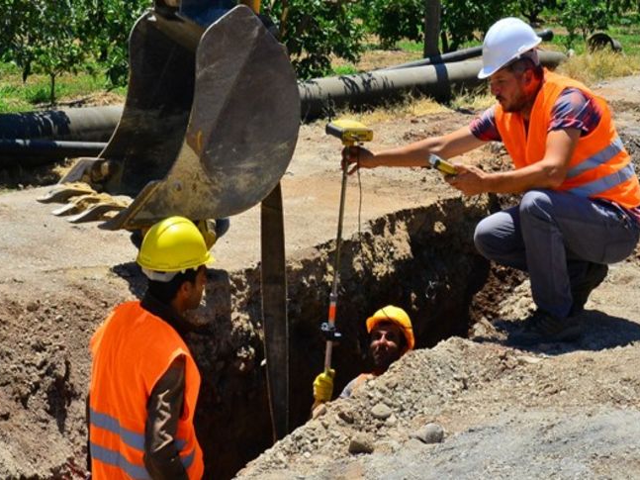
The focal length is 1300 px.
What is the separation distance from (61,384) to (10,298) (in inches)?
22.5

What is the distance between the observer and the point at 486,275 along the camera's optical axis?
33.0 ft

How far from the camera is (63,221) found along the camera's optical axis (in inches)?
340

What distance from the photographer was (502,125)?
7.00 metres

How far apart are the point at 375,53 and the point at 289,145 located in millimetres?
16764

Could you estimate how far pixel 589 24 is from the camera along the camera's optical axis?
23998 mm

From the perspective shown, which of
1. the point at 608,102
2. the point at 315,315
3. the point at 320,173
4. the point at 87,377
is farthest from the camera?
the point at 608,102

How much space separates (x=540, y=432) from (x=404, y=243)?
389 cm

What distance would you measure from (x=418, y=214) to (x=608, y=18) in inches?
633

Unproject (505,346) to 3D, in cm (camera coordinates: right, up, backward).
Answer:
(98, -56, -682)

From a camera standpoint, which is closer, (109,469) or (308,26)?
(109,469)

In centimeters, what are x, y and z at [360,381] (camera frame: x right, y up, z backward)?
(21, -74, -676)

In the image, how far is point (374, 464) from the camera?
5.59 metres

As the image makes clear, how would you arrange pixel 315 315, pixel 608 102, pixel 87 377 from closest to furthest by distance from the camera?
pixel 87 377 → pixel 315 315 → pixel 608 102

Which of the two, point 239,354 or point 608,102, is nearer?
point 239,354

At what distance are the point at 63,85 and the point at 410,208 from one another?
8911 mm

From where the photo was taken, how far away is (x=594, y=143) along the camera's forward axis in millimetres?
6667

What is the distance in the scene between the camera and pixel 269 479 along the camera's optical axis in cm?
555

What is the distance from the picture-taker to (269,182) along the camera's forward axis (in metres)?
6.15

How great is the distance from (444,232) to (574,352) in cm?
320

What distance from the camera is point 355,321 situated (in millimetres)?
8961

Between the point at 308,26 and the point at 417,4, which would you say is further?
the point at 417,4

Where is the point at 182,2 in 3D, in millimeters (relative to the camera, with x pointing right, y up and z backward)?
(-663, 1145, -6266)
